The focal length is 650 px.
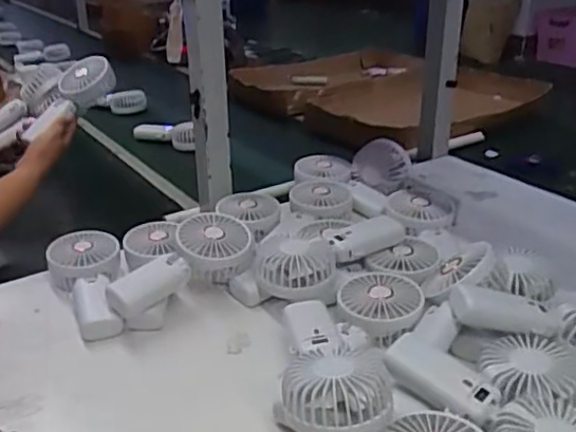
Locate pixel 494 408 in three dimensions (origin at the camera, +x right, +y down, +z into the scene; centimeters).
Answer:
(16.4, 15.4, 53.7)

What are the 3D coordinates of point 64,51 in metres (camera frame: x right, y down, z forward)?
(-0.807, -0.598, 2.289)

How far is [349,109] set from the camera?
1642 mm

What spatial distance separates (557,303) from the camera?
672 mm

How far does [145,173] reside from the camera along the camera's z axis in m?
1.206

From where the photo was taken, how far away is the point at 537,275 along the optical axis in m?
0.750

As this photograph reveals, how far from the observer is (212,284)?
785mm

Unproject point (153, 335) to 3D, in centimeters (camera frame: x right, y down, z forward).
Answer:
(-14.6, 13.0, 69.3)

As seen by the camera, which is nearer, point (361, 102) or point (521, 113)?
point (521, 113)

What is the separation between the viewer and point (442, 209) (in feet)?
2.932

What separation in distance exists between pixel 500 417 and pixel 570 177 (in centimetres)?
82.3

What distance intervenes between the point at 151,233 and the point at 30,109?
0.458 m

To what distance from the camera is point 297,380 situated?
525 mm

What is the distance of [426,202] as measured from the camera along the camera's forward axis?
2.962 feet

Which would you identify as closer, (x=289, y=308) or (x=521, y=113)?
(x=289, y=308)

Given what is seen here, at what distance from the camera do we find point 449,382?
1.832 ft

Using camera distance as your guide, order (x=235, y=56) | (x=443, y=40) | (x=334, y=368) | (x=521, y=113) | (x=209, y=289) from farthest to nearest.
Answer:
(x=235, y=56), (x=521, y=113), (x=443, y=40), (x=209, y=289), (x=334, y=368)

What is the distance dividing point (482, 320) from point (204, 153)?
465mm

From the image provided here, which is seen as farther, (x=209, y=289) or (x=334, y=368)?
(x=209, y=289)

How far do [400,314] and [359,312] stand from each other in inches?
1.60

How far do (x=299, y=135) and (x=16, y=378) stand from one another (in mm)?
953

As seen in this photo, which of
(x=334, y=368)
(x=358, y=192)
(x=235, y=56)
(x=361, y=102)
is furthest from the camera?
(x=235, y=56)

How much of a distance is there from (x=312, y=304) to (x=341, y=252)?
104mm
